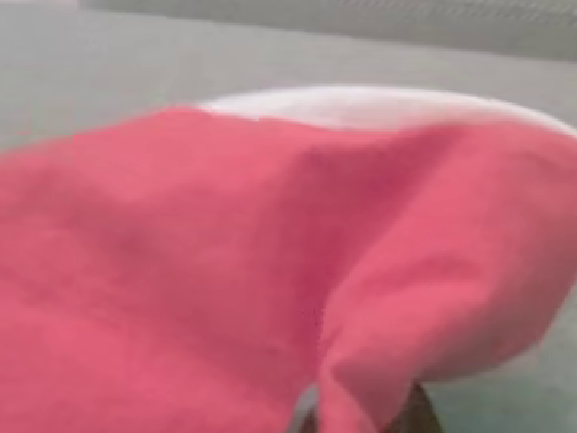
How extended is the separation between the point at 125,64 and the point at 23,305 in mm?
211

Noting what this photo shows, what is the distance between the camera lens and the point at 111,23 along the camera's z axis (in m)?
0.358

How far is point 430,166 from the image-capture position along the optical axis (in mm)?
108

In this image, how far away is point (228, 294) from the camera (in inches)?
4.36

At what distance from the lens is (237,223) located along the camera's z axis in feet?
0.366

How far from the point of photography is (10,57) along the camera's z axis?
0.322 meters

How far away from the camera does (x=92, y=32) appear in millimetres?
347

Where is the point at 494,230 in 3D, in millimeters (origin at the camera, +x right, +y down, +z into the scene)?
(28, 2, 97)

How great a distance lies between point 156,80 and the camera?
0.970 feet

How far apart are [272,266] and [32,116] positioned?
7.32 inches

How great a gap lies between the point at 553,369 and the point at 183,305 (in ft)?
0.293

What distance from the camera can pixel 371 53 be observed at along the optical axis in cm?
32.4

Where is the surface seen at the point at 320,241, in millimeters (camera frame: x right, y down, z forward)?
(5, 4, 110)

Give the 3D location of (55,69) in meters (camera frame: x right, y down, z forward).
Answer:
(-0.092, -0.057, 0.309)

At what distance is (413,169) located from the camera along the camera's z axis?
109mm
